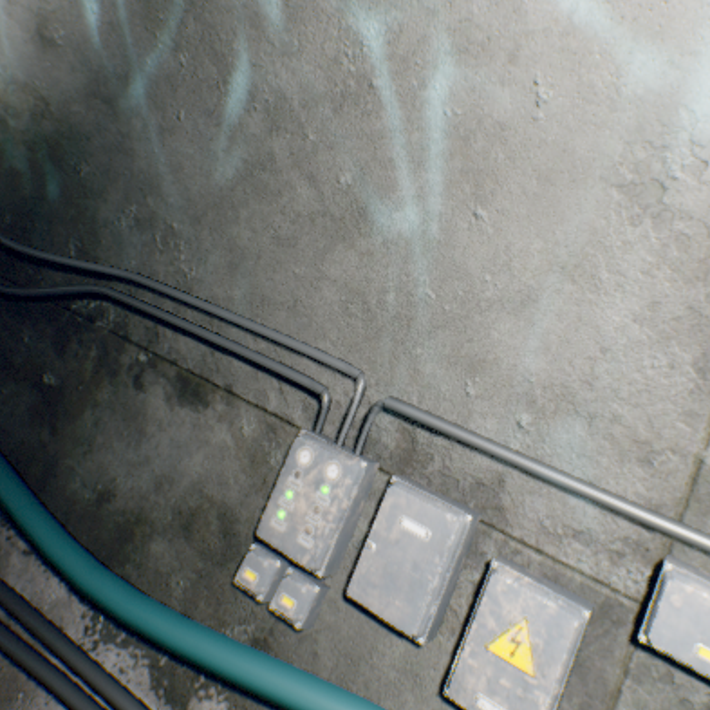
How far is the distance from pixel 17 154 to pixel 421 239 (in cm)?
215

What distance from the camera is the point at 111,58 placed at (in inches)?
97.2

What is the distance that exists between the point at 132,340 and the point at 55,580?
1.02 metres

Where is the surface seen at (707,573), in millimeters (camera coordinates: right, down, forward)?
(938, 579, 1468)

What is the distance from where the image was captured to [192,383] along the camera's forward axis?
252 centimetres

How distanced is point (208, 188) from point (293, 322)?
67cm

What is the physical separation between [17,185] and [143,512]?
5.54 ft

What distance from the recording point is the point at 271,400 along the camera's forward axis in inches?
91.3

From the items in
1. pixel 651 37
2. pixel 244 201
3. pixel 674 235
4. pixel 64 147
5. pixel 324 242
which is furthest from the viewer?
pixel 64 147

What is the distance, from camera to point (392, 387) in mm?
2032

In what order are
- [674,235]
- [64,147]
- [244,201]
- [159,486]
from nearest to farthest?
[674,235], [244,201], [159,486], [64,147]

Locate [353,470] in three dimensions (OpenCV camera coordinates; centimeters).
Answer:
(1, 38, 195)

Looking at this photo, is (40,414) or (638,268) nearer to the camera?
(638,268)

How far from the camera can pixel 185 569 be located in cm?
235

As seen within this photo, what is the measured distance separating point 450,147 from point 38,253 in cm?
196

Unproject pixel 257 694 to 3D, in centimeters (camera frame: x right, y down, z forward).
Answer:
(-29, 107, 195)

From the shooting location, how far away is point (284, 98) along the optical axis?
2.03 metres

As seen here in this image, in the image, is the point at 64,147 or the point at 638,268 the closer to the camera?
the point at 638,268

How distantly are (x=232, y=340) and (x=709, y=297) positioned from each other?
1.68 metres

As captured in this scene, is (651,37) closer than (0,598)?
Yes

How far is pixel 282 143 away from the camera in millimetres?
2105

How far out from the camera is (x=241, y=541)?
228 centimetres

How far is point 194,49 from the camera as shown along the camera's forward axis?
2.18 meters
